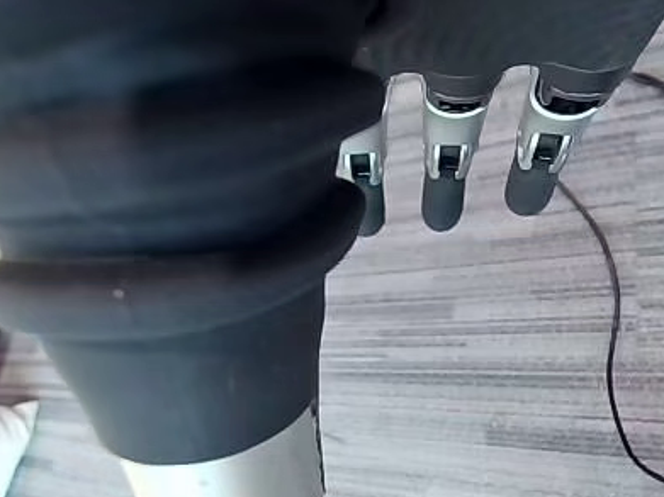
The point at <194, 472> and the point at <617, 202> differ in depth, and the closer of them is the point at <194, 472>.
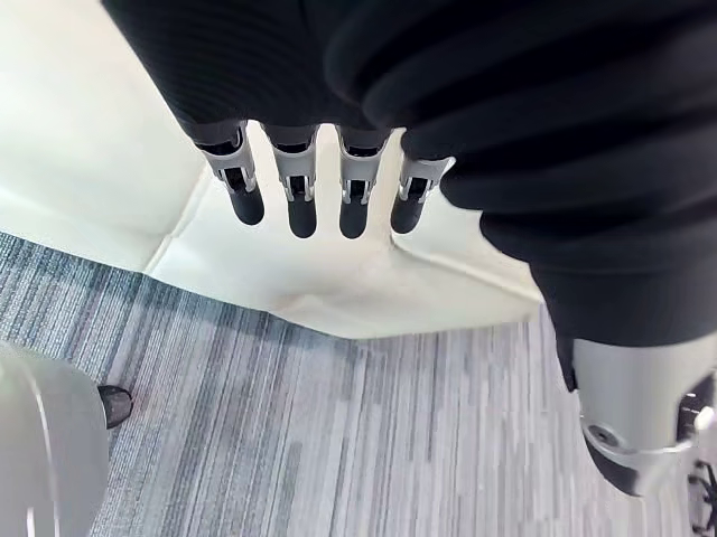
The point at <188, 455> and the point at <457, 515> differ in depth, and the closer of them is the point at <188, 455>.
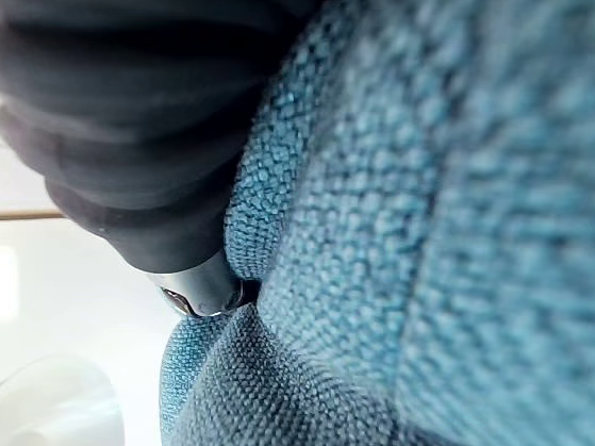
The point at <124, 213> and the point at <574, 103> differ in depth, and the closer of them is the point at <574, 103>.
